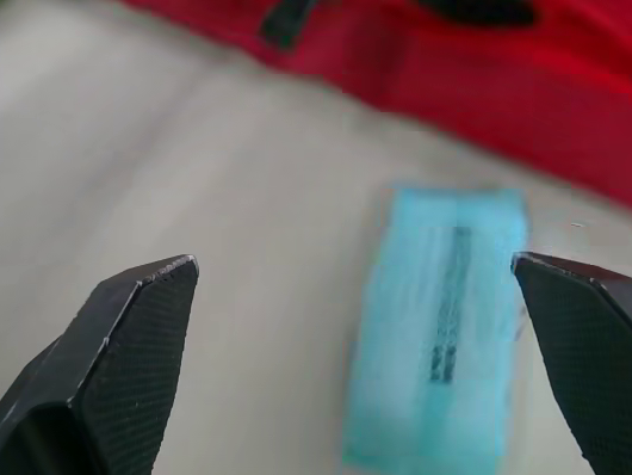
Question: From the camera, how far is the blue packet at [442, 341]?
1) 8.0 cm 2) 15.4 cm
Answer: 2) 15.4 cm

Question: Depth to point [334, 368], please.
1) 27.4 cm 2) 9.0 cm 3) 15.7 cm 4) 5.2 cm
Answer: 3) 15.7 cm

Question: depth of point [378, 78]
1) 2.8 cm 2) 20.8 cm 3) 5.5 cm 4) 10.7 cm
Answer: 2) 20.8 cm

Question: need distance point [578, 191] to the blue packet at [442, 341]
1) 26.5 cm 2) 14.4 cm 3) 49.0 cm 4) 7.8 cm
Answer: 4) 7.8 cm

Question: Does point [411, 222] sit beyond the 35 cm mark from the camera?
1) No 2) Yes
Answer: 1) No

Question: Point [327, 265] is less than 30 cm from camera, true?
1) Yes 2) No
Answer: 1) Yes

